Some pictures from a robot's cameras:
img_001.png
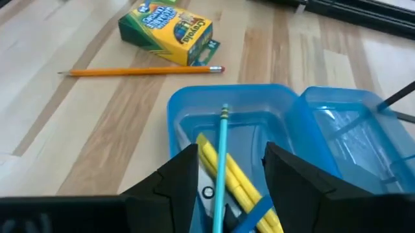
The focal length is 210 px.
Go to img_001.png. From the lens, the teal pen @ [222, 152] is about 0.196m away.
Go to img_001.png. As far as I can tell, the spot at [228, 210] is 0.179m from the camera.
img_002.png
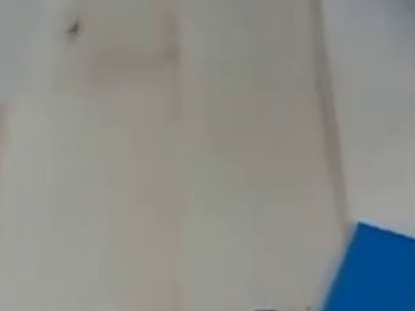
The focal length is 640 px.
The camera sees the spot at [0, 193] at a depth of 0.184m.
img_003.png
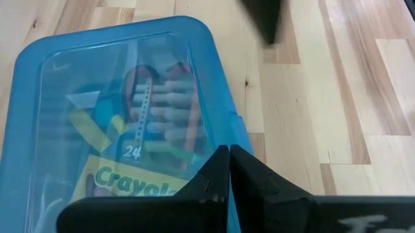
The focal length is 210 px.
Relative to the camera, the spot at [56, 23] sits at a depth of 0.223m.
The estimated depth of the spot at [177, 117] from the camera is 0.181m.
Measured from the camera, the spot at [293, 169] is 0.170m away.
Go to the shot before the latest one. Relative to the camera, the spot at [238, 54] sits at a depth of 0.193m.
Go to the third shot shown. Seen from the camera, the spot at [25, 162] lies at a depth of 0.165m.
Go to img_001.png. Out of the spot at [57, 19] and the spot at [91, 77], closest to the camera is the spot at [91, 77].
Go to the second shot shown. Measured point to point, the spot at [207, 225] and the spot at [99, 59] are 0.072m apart.
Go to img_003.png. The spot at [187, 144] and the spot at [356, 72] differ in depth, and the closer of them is the spot at [187, 144].
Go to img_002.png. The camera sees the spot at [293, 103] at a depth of 0.177m.
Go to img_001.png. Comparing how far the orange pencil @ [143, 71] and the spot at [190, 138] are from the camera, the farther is the orange pencil @ [143, 71].
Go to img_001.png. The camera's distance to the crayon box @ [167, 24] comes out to 0.268m.
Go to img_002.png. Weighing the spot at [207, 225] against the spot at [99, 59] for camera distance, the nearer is the spot at [207, 225].
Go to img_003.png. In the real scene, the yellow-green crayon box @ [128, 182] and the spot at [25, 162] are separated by 0.084m, point to point.
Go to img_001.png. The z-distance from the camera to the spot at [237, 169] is 0.197m.
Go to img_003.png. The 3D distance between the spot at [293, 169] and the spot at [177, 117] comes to 0.104m.
